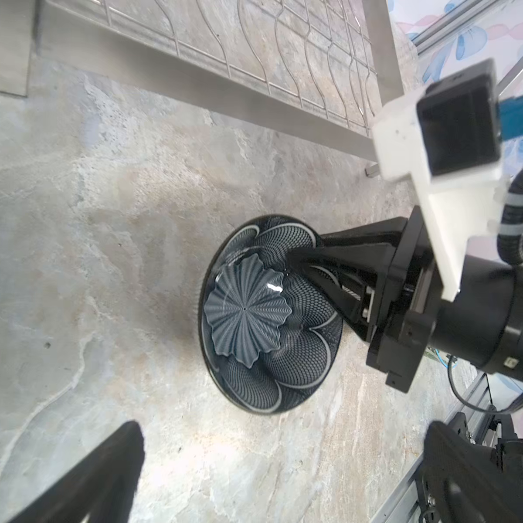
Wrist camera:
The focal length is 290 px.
In which direction and by how much should the end effector translate sideways to align with the bowl at x=264, y=312? Answer: 0.5 inches left
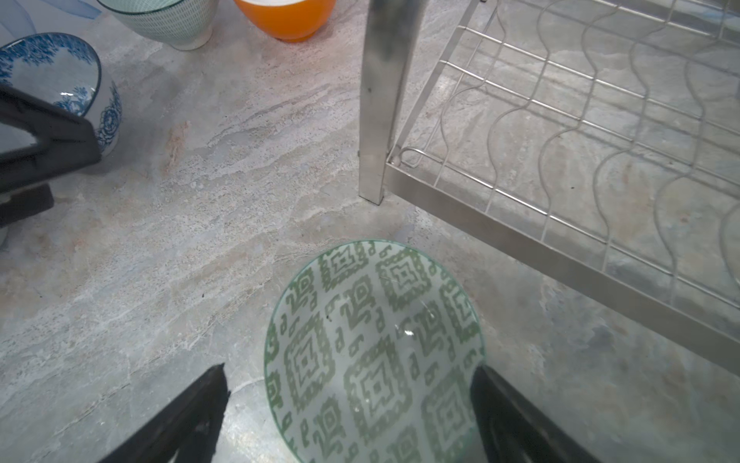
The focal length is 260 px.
In which direction and by how much should the end effector translate sideways to align with the green geometric bowl at x=372, y=352? Answer: 0.7 inches right
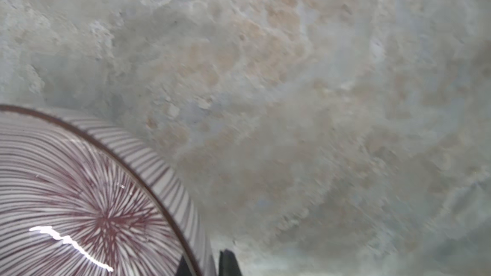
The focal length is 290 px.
In which direction and by how much should the end effector translate sideways to align with the pink-striped bowl at x=21, y=226? Answer: 3.0 inches left
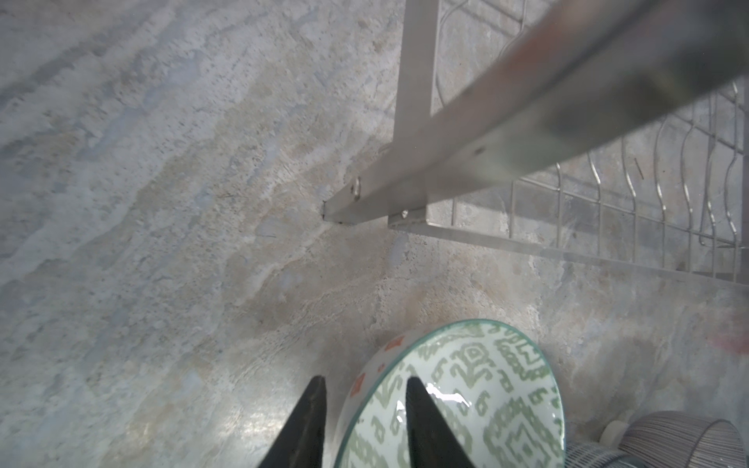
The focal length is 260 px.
In which direction and by how much should the end effector translate sideways to align with the green geometric bowl at x=478, y=397? Answer: 2.6 inches right
